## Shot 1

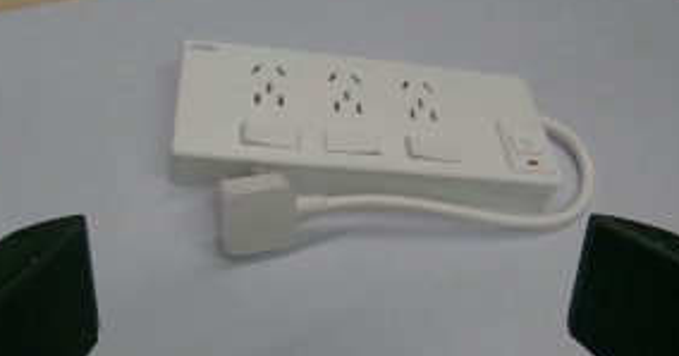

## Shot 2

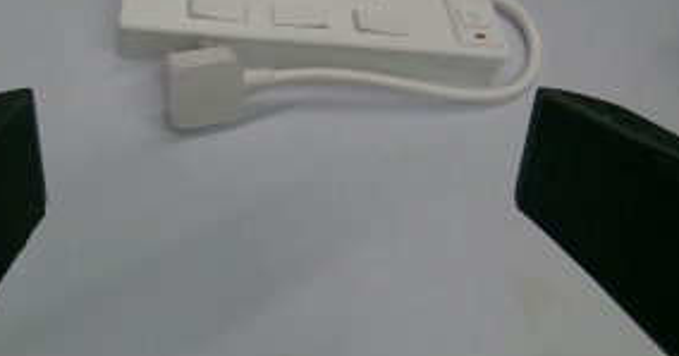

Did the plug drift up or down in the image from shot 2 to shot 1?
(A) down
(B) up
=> A
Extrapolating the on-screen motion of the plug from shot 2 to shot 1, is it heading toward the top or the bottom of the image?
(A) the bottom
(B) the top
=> A
